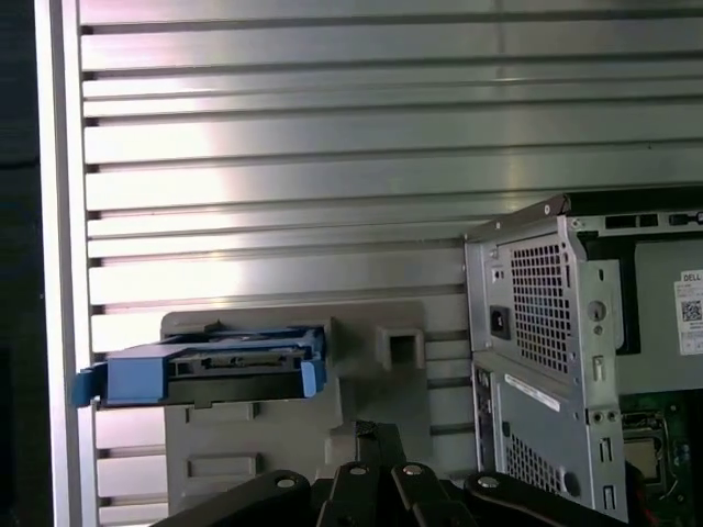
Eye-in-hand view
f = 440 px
> Let me know the depth of the spot at pixel (626, 414).
I'd estimate 35.5 cm.
> Where along the depth axis is the spot at pixel (480, 104), counting from the camera?
It's roughly 37.9 cm from the lens.
> Estimate the distance between the camera and the spot at pixel (254, 137).
I'd say 36.9 cm.
